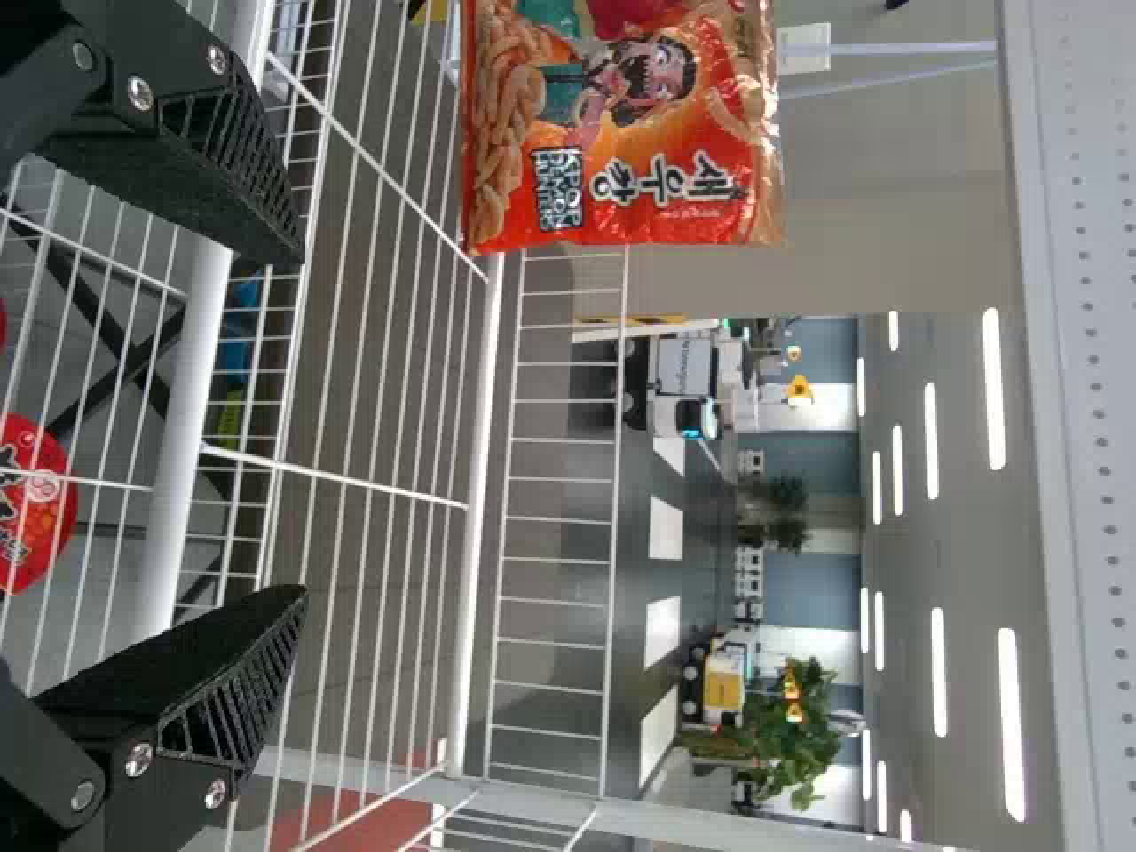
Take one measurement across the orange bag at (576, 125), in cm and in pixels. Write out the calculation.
True size ≈ 19.9 cm
Endpoints: (464, 127), (775, 124)
Size in pixels = √((775 − 464)² + (127 − 124)²) = 311 px
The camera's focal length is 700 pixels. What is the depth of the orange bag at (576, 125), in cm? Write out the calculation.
Depth = focal length × true size ÷ size in pixels = 700 × 19.9 ÷ 311 = 44.8 cm
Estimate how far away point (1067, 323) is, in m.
0.404
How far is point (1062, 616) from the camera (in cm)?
37.3
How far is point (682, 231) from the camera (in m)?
0.453
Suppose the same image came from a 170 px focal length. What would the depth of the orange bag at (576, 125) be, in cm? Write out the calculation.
Depth = focal length × true size ÷ size in pixels = 170 × 19.9 ÷ 311 = 10.9 cm
